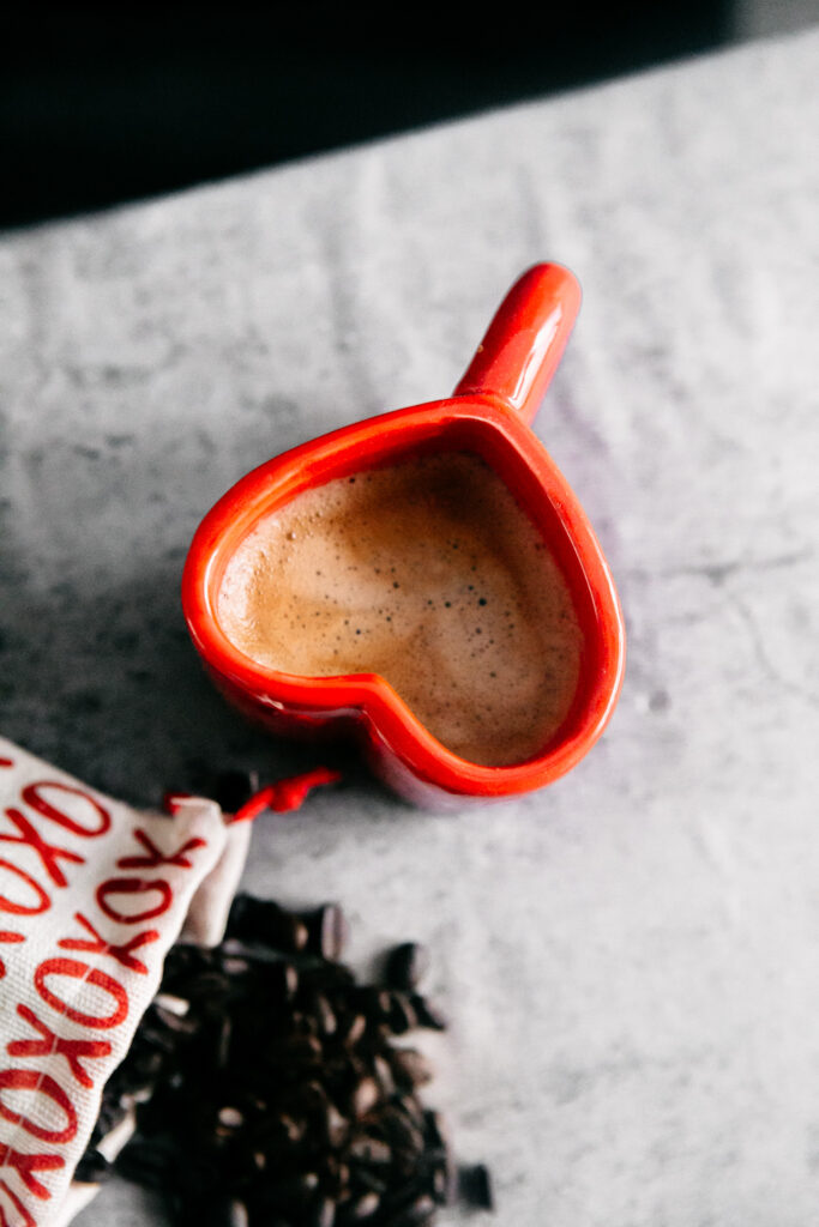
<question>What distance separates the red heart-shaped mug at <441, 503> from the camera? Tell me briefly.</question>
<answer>The estimated depth of the red heart-shaped mug at <441, 503> from the camera is 30.6 cm.</answer>
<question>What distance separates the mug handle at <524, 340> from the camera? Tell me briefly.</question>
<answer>The estimated depth of the mug handle at <524, 340> from the camera is 28.9 cm.</answer>
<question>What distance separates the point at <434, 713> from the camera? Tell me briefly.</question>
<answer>The estimated depth of the point at <434, 713> from the camera is 29.5 cm.</answer>
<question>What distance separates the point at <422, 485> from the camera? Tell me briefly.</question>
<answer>The estimated depth of the point at <422, 485> from the camera is 30.4 cm.</answer>
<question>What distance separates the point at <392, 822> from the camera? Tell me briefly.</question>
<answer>The estimated depth of the point at <392, 822> from the camera is 34.1 cm.</answer>
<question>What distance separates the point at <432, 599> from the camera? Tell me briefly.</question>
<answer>The estimated depth of the point at <432, 599> from the camera is 30.5 cm.</answer>
